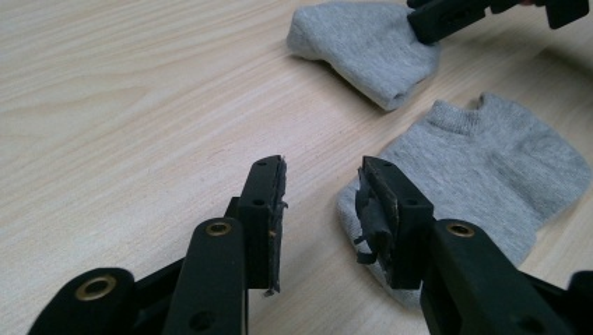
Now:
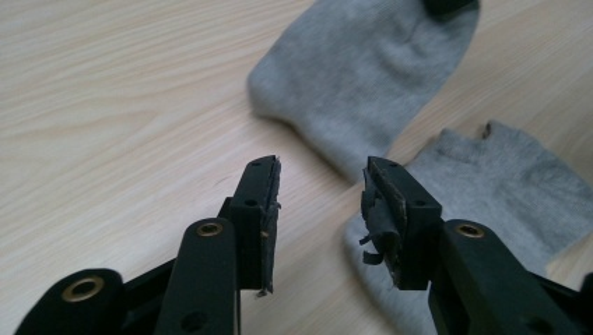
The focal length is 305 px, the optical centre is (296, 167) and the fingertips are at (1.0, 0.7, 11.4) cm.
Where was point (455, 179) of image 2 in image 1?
[447, 149]
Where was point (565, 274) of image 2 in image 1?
[554, 240]
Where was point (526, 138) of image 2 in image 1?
[519, 110]
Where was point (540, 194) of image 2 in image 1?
[531, 163]
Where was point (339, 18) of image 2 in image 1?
out of view
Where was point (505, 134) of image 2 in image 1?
[498, 105]
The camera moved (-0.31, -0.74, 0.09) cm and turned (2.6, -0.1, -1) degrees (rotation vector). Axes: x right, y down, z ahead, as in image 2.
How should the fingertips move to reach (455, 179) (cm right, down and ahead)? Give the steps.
In image 1: (447, 149)
Lens distortion: small
Without the rotation = (447, 149) rotated by (-2.6, 0.1, 1) degrees = (448, 165)
Disparity in y = 165 - 179 = -14 px
Pixels from centre = 165 - 167 = -2 px
Depth = (focal length · move down - pixels from centre · move ahead) / disparity = (305 · (-0.74) - (-2) · 0.09) / (-14) = (-225.7 - (-0.18)) / (-14) = -225.52 / (-14) = 16.1 cm
Right of the camera = (x - centre x) · depth / focal length = (455 - 296) · 16.1 / 305 = 8.4 cm
Down from the camera = (y - centre y) · depth / focal length = (179 - 167) · 16.1 / 305 = 0.6 cm
From the fingertips = (right, down, depth) - fingertips = (8.4, 0.6, 16.1) - (1.0, 0.7, 11.4) = (7.4, -0.1, 4.7) cm
Would the fingertips close on that exact spot? no
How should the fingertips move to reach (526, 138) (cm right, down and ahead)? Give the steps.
In image 1: (519, 110)
Lens distortion: small, but the parallax is too slight for a reliable depth
Depth ≈ 18.2 cm
Right of the camera ≈ 13.9 cm
Down from the camera ≈ -1.8 cm
From the fingertips = (right, down, depth) - fingertips = (13.9, -1.8, 18.2) - (1.0, 0.7, 11.4) = (12.9, -2.5, 6.8) cm
Would the fingertips close on that exact spot? no
